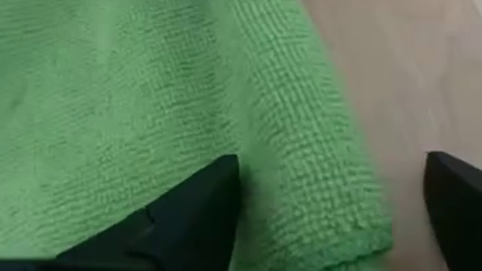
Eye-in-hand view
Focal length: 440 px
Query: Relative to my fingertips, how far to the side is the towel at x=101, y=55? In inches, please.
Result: 2.9 in left
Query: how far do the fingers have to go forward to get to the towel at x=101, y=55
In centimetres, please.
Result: 4.4 cm
